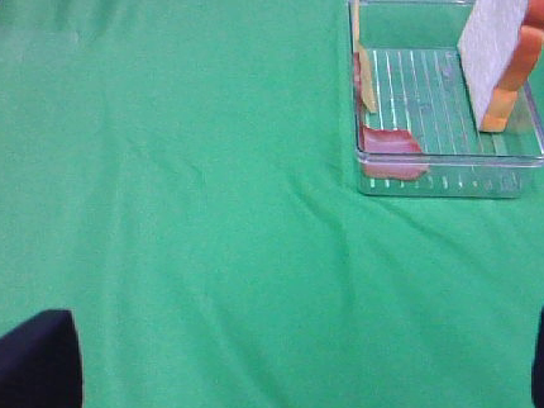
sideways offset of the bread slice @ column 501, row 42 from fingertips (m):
right by 0.150
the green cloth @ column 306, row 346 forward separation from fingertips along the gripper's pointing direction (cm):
22.3
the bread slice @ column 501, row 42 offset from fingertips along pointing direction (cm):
36.8
